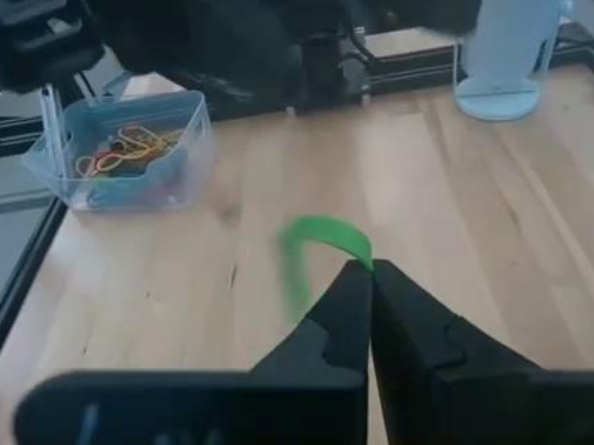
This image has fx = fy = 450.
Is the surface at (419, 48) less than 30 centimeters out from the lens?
No.
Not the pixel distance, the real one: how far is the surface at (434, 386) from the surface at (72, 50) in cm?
Around 15.5 centimeters.
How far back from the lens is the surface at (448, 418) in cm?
Around 5.6 centimeters.
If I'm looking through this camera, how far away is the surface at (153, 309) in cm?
Around 44.8 centimeters.
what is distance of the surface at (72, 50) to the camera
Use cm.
Around 15.3 centimeters.
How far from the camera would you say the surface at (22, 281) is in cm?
Around 50.3 centimeters.
